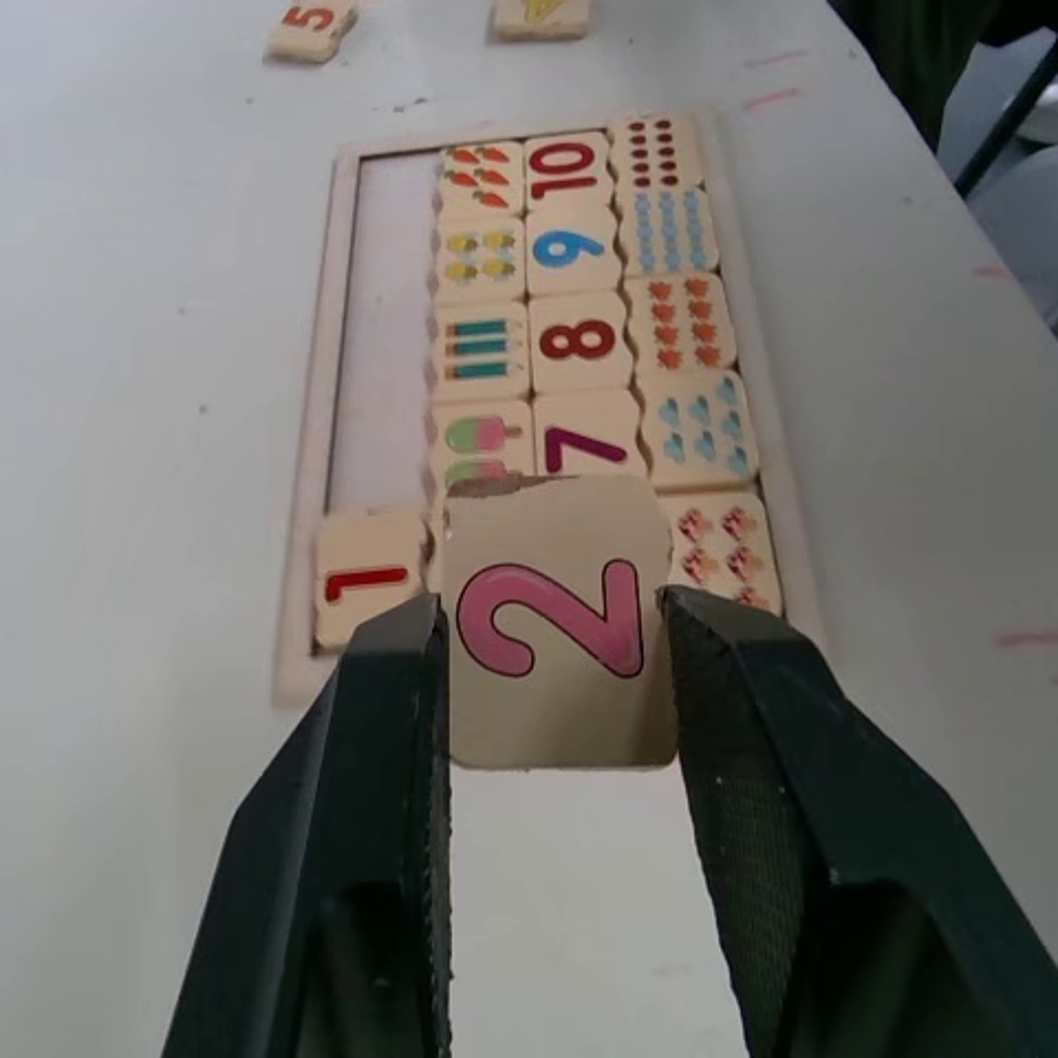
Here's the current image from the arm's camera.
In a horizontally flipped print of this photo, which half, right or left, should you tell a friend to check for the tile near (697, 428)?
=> left
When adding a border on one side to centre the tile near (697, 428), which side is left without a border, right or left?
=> left
